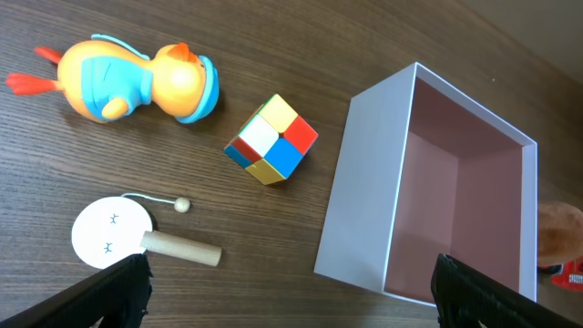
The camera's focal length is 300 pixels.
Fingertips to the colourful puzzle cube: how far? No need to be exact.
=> 6 inches
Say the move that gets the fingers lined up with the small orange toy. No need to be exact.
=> left 5 inches and up 1 inch
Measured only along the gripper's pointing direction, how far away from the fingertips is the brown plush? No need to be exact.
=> 9 inches
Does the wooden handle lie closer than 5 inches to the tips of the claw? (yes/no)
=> no
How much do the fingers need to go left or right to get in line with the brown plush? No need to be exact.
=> right 13 inches
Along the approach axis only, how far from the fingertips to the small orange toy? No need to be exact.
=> 5 inches
